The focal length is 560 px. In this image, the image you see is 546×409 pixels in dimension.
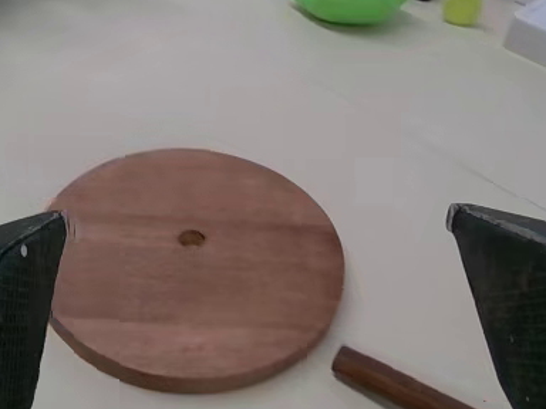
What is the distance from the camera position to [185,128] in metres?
0.342

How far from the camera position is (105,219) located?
0.262 meters

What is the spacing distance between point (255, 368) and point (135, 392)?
4.7 cm

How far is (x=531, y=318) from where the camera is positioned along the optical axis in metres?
0.083

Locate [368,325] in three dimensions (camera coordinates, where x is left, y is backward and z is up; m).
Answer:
(-0.041, -0.255, -0.053)

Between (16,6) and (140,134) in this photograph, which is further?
(16,6)

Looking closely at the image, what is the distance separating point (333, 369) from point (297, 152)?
0.146m

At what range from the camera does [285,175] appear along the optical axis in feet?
1.056

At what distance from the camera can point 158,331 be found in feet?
0.735

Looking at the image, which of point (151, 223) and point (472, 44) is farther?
point (472, 44)

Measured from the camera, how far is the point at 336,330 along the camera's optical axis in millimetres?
250

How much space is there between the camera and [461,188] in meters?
0.342

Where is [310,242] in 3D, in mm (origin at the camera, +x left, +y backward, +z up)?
(-18, -275, -18)

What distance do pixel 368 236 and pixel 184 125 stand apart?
0.131m

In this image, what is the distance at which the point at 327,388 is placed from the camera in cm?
23.0

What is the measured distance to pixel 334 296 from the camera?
0.254 m

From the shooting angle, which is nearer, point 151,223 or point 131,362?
point 131,362

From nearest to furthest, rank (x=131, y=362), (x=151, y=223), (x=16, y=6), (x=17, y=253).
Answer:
(x=17, y=253), (x=131, y=362), (x=151, y=223), (x=16, y=6)

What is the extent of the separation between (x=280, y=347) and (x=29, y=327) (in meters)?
0.160

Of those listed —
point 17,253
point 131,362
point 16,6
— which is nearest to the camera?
point 17,253

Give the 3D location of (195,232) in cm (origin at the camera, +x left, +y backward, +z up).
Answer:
(3.7, -26.7, -1.3)

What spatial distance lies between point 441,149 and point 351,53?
13.2 cm

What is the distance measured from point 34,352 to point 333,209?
0.773 feet
